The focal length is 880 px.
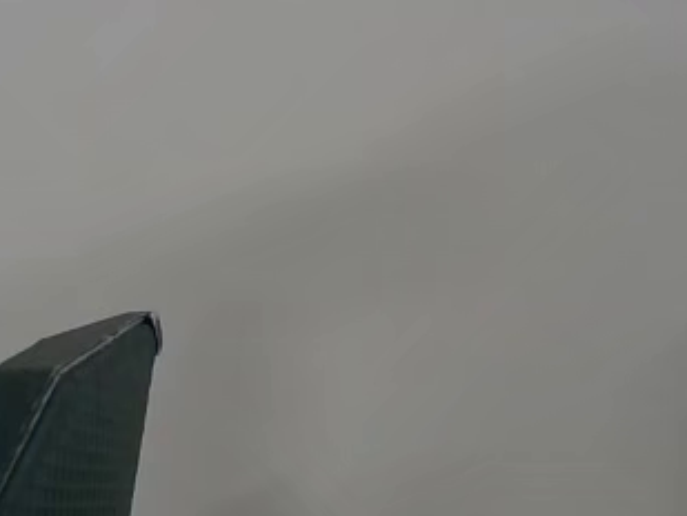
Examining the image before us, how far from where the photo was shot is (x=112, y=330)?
9.1cm

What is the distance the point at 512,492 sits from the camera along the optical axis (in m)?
0.109

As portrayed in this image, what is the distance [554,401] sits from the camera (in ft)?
0.368

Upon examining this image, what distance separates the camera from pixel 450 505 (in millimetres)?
111

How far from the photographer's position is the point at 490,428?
0.374 ft

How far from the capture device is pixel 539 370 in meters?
0.115

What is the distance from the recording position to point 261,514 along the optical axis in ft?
0.383

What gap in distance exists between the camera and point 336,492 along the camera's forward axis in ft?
0.380
